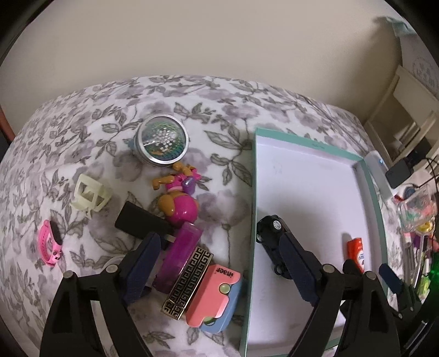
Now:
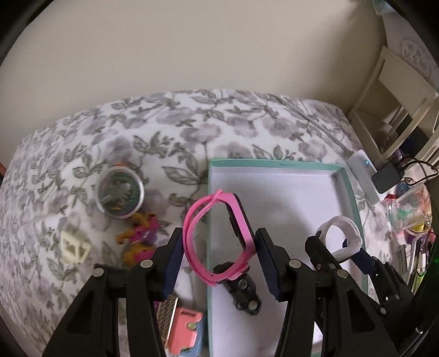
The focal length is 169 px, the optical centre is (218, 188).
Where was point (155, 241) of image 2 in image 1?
[194, 194]
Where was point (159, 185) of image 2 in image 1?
[200, 145]
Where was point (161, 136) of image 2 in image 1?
[202, 107]
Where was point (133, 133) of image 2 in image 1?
[174, 100]
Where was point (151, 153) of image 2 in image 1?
[193, 118]
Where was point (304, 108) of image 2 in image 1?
[327, 111]
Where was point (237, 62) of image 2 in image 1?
[274, 60]
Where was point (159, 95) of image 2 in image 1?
[199, 77]
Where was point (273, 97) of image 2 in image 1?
[302, 96]
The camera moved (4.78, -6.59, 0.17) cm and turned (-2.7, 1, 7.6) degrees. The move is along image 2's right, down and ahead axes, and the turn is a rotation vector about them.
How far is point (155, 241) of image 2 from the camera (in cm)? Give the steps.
In image 1: (194, 194)
Lens distortion: too large to triangulate
Depth by eye ~ 20.1 cm
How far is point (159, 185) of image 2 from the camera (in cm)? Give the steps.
In image 1: (200, 145)
Lens distortion: small
With the camera's turn undone = (200, 145) rotated by (2.7, -1, -7.6) degrees = (191, 139)
Disparity in y = 139 - 185 = -46 px
Pixels from centre = 139 - 188 = -49 px
Depth = (focal length * move down - pixels from centre * move ahead) / disparity = (169 * (-6.59) - (-49) * 0.17) / (-46) = (-1113.71 - (-8.33)) / (-46) = -1105.38 / (-46) = 24.0 cm
